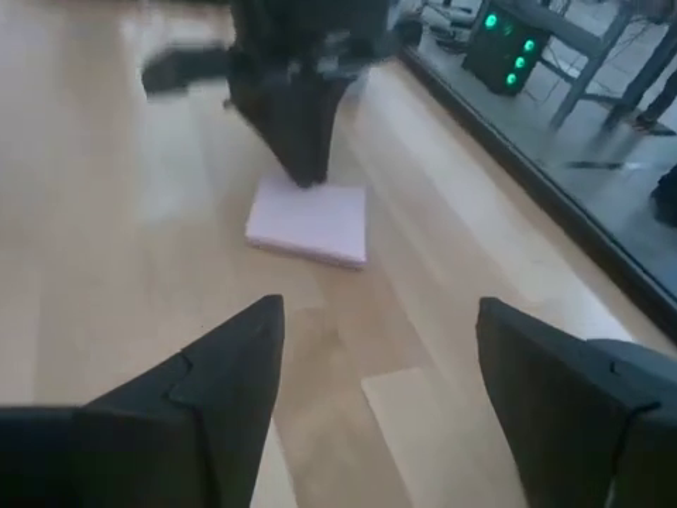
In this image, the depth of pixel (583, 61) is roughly 340.3 cm.
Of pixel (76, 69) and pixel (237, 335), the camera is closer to pixel (237, 335).
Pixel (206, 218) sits 28.2 cm from the camera.
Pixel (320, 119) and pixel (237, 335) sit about 25.7 cm from each other.
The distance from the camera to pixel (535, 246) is 35.9 cm.
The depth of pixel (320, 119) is 32.0 cm.
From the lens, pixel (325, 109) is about 31.8 cm away.
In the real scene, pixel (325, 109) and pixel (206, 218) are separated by 11.1 cm, point to point.
